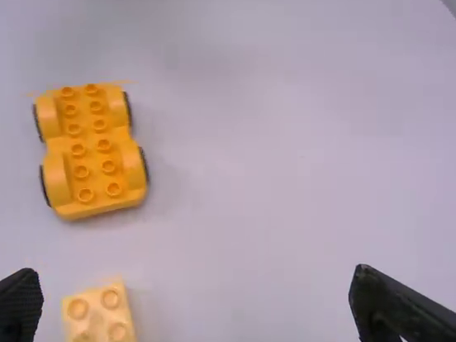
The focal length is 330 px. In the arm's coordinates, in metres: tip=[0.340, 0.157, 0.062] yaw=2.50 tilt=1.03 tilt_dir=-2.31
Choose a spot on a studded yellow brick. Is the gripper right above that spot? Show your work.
Studded yellow brick: at (97, 315)
Spot straight below the gripper: (167, 326)
Error right in the image ≈ -0.037 m
Error up in the image ≈ 0.002 m
Image right, in the arm's axes = (cos(yaw), sin(yaw)) = (cos(2.50), sin(2.50)) = (-0.801, 0.598)
Image up, in the arm's axes = (-sin(yaw), cos(yaw)) = (-0.598, -0.801)
Move = error right · image right + error up · image up = -0.037 · (-0.801, 0.598) + 0.002 · (-0.598, -0.801) = (0.028, -0.024) m
Goal = tip + move = (0.340, 0.157) + (0.028, -0.024) = (0.368, 0.133) m
Length of the move = √(0.028² + (-0.024)²) = 0.037 m
Lined up (within 0.02 m)? 0.037 ≥ 0.02, so no
